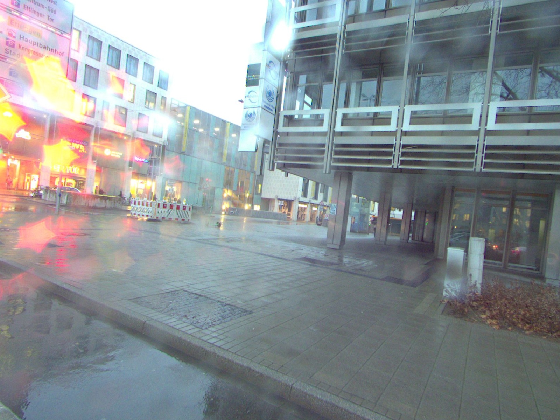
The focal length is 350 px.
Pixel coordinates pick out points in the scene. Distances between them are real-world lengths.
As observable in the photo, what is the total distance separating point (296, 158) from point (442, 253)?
738 centimetres

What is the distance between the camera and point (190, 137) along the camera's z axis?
62.5m

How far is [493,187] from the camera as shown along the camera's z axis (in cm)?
1356

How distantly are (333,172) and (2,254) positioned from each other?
11.2m

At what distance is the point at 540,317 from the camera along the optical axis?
18.6ft

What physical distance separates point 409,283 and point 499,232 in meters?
7.59

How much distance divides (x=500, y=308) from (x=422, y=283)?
3.12 meters

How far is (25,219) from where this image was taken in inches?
527

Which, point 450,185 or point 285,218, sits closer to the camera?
point 450,185

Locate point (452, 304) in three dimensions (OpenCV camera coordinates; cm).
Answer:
(334, 176, 652)

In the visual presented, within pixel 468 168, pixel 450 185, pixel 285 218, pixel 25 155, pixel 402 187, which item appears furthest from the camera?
pixel 285 218

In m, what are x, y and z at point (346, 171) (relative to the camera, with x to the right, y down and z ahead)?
(2.70, -1.50, 13.98)

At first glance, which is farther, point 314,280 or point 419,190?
point 419,190

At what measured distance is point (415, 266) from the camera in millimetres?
11297

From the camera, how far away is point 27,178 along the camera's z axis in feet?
168

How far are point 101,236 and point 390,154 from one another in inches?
400

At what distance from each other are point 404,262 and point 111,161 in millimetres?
49634

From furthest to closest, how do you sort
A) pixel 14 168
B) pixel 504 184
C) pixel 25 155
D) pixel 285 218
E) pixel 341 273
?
pixel 285 218 → pixel 14 168 → pixel 25 155 → pixel 504 184 → pixel 341 273

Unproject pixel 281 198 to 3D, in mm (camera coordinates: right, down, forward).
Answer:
(451, -2482, 77347)

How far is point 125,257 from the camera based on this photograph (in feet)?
25.8

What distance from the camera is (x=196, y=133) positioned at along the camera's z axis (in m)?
63.6

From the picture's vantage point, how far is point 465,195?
14.2 meters

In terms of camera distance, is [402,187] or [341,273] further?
[402,187]
